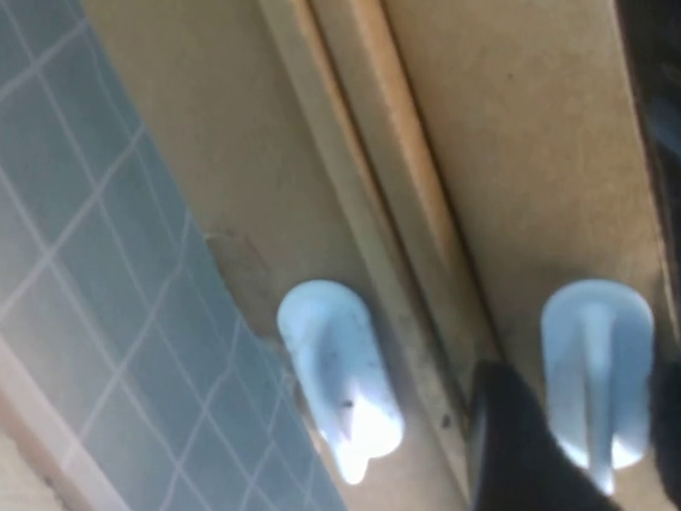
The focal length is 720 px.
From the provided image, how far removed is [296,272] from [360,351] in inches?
0.67

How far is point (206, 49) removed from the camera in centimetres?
10.2

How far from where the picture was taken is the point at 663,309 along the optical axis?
0.108 meters

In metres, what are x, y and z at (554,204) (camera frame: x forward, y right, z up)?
(0.103, 0.030, 0.007)

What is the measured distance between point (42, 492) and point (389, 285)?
0.387 ft

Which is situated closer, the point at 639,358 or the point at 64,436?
the point at 639,358

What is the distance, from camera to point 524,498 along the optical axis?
73 mm

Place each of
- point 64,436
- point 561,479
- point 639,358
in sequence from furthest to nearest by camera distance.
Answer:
point 64,436, point 639,358, point 561,479

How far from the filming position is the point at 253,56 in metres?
0.100

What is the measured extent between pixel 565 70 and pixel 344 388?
0.062 meters

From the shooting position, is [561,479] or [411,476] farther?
[411,476]

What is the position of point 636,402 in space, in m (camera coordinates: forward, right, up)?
(0.110, 0.044, -0.022)

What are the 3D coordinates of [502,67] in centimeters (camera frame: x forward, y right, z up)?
(9.5, 2.1, 2.4)

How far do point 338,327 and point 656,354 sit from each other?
4.9cm

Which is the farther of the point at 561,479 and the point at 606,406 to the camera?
the point at 606,406

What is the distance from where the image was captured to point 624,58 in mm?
92

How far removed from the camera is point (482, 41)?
0.309 ft

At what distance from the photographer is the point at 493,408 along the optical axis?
9.8 centimetres

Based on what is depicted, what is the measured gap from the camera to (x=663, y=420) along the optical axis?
11.5 centimetres

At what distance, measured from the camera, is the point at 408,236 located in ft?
0.357

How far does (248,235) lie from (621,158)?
0.056 m

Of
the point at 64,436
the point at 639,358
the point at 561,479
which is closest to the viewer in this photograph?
the point at 561,479
